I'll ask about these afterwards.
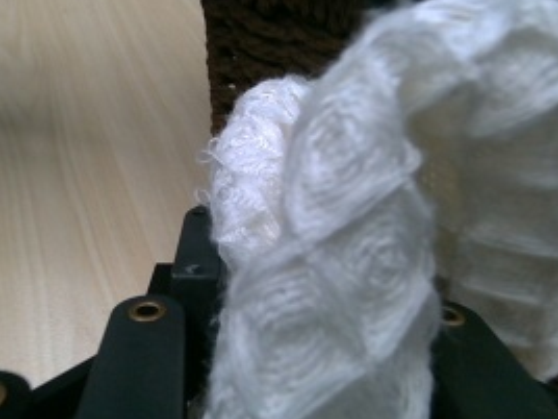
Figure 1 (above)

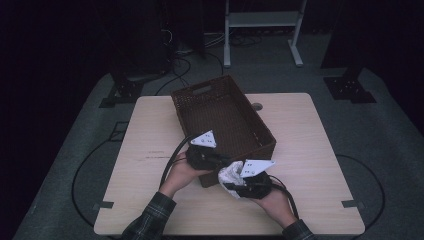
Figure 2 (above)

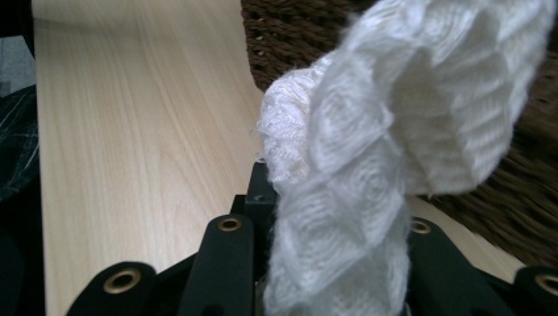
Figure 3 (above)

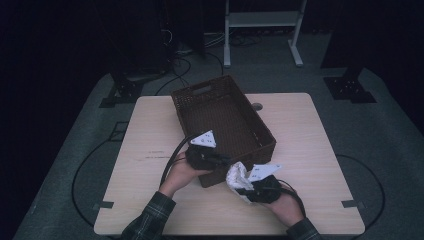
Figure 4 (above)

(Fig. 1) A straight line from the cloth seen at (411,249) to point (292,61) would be 83 mm long.
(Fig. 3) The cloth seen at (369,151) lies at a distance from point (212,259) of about 42 mm.
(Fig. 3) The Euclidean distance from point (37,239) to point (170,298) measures 181 mm.
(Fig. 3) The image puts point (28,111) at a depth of 250 mm.
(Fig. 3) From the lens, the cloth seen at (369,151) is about 59 mm away.
